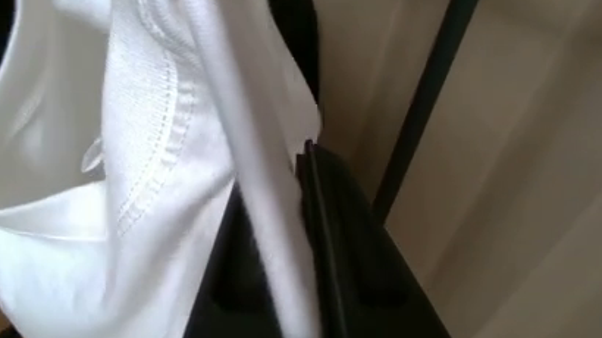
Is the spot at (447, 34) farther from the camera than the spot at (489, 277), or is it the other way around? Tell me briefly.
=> Looks like the spot at (489, 277).
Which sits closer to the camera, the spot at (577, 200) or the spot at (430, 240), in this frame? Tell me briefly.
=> Going with the spot at (577, 200).
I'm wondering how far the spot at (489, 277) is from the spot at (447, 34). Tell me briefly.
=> approx 20.7in
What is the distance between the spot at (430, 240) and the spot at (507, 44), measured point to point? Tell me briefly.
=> approx 14.0in
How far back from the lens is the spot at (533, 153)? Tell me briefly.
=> Depth: 25.4in.
